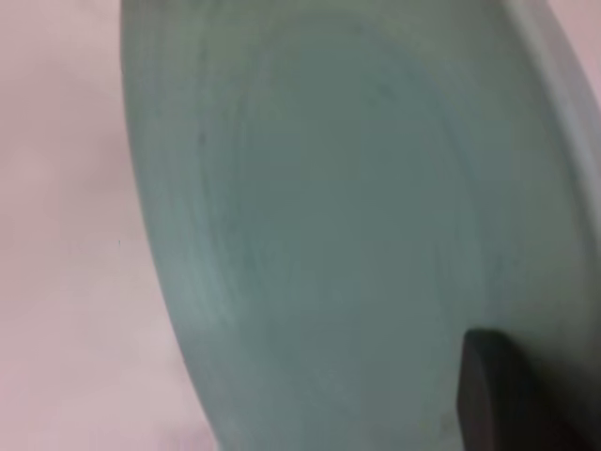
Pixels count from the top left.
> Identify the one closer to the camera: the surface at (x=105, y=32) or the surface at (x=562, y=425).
The surface at (x=562, y=425)
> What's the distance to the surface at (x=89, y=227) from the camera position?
36.3 cm
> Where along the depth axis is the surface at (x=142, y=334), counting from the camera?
35.5 cm
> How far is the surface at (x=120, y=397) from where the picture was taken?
34.6 cm
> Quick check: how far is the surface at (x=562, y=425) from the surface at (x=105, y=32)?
38.6 cm
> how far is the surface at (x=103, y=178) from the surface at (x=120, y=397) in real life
13.8 cm
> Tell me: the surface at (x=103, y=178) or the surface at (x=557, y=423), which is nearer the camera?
The surface at (x=557, y=423)
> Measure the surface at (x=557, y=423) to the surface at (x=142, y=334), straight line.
30.0 cm
